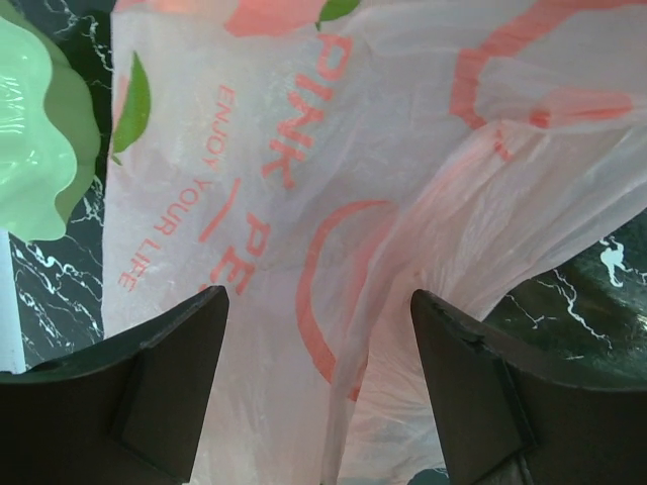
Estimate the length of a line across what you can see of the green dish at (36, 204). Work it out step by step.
True size: about 16.6 cm
Edges: (50, 41), (50, 239)
Apparent size = 239 - 41 = 198 px
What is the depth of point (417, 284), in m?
0.155
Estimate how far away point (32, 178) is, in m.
0.419
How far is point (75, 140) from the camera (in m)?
0.310
